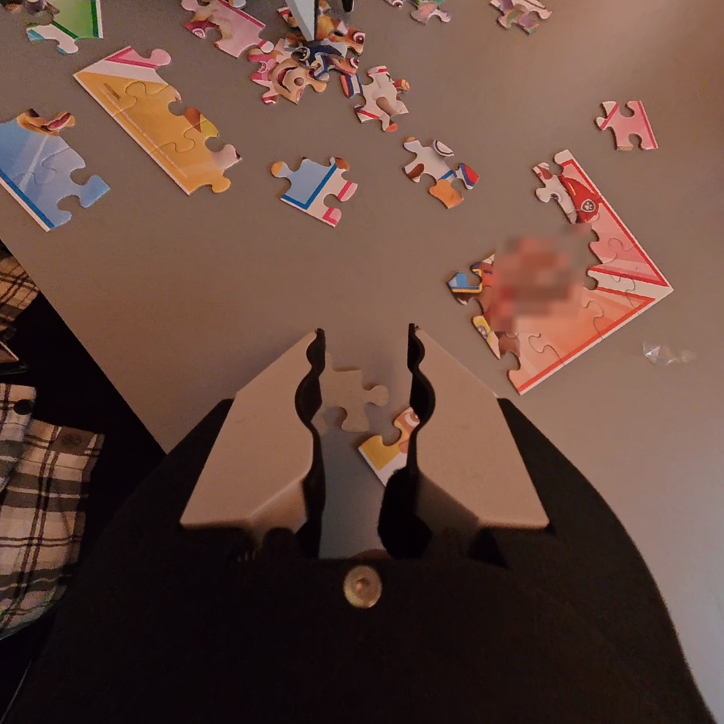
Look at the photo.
Looking at this photo, what's the depth of pixel 306,664? (Unit: inches) Tell me briefly. -> Somewhere near 1.6 inches.
how far away is pixel 300,293 from pixel 362,494
(Unit: inches) Answer in a sentence. -> It comes to 4.4 inches.
Let me check the distance from pixel 76,24 to pixel 306,664. (Unit: inches) Tell me briefly. -> Around 13.1 inches, point to point.
What is the depth value of pixel 300,293? (Unit: inches) Tell me briefly. -> 7.1 inches from the camera.
Taking pixel 362,494 as the reference, how far behind it is pixel 76,24 in depth? (Unit: inches) Tell me briefly. -> Around 1.3 inches deeper.
